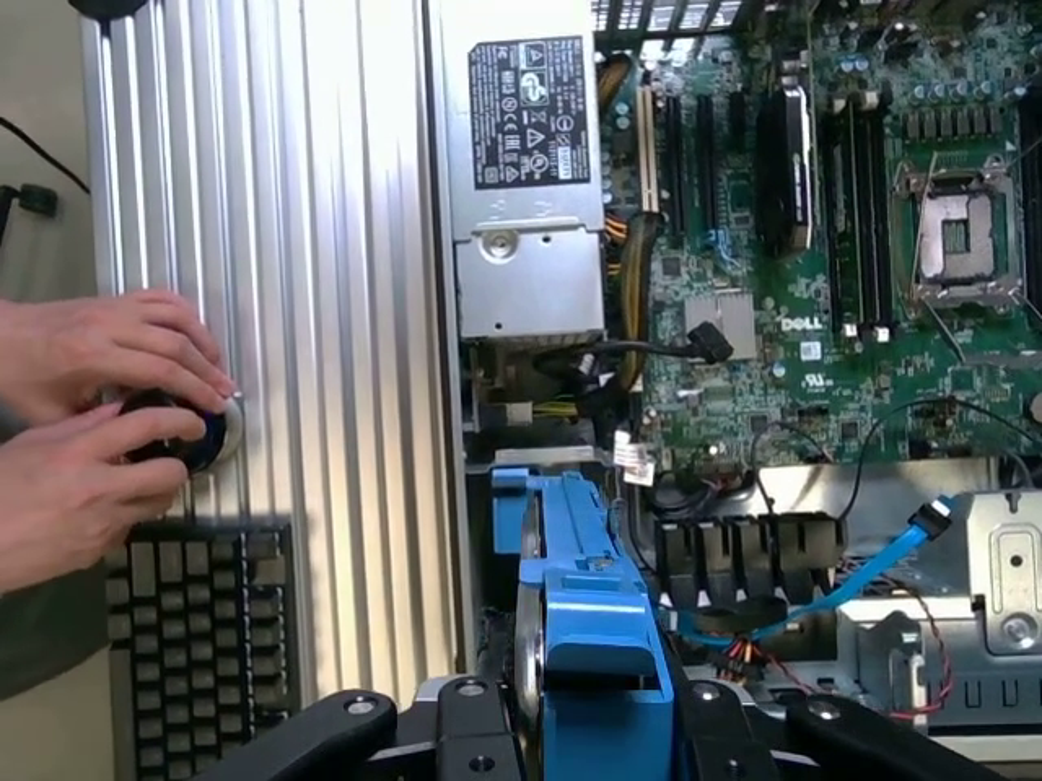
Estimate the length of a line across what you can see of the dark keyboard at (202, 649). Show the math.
Real size ≈ 12.1 cm
Endpoints: (112, 654), (292, 646)
Apparent size = √((292 - 112)² + (654 - 646)²) = 180 px
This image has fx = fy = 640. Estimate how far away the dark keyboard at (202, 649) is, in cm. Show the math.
Distance = focal length × real size / apparent size = 640 × 12.1 / 180 = 43.0 cm
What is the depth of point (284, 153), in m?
0.46
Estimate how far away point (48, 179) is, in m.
1.37
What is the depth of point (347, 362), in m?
0.46
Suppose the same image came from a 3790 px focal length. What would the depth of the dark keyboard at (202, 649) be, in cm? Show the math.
Distance = focal length × real size / apparent size = 3790 × 12.1 / 180 = 254.8 cm
